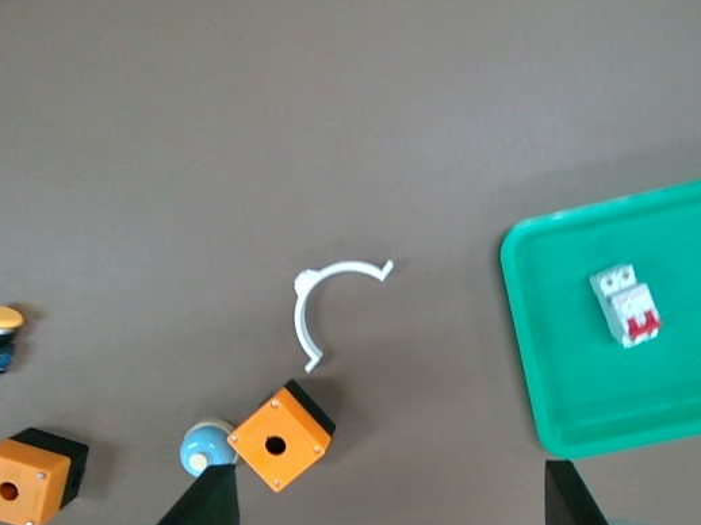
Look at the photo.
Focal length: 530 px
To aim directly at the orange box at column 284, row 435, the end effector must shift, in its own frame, down.
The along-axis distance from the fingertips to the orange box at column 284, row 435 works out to 35.8 centimetres.
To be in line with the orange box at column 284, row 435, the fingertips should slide 13.0 centimetres to the left.
